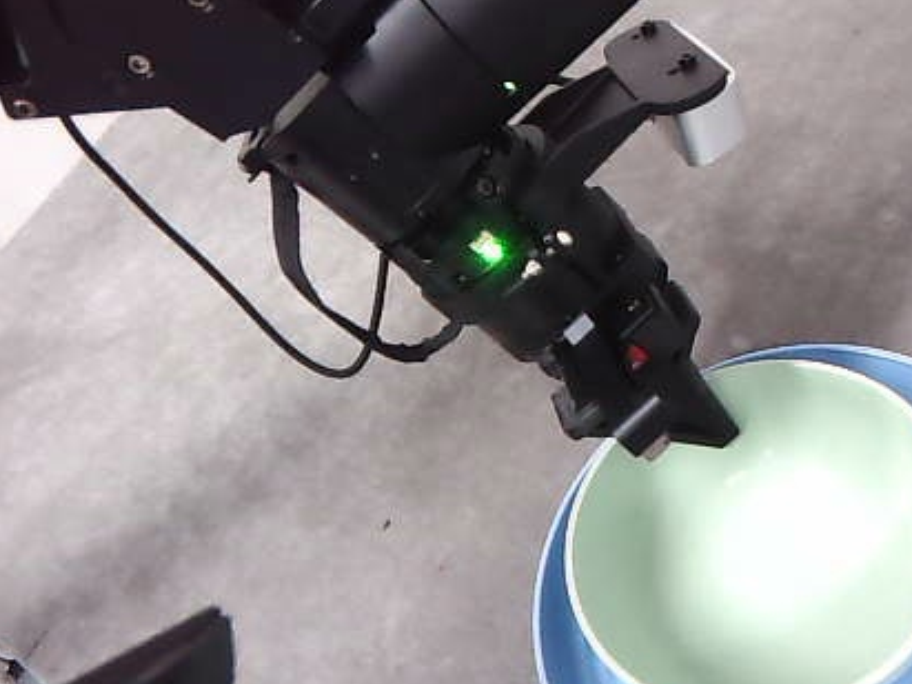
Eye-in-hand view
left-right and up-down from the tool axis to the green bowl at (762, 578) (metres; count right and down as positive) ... (0.061, 0.127)
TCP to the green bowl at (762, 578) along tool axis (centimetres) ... 22.0
